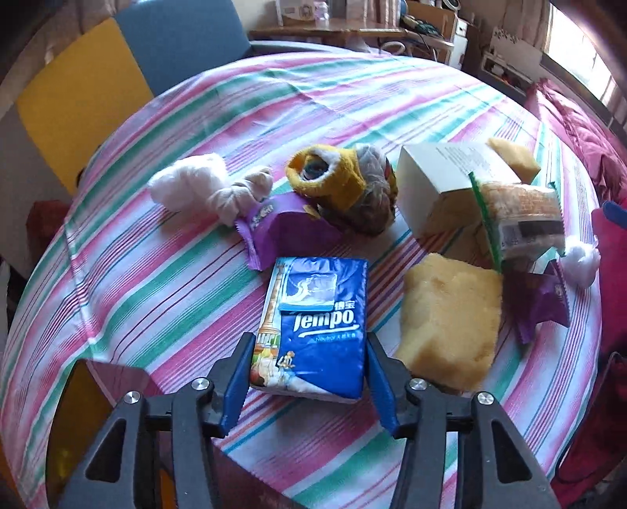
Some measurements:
The distance from the camera to the white carton at <436, 198> is 12.4 centimeters.
For the blue tissue pack at <310, 345>, the width is 5.0 centimeters.
From where the picture was taken, the blue tissue pack at <310, 345> is about 10.5 centimeters away.
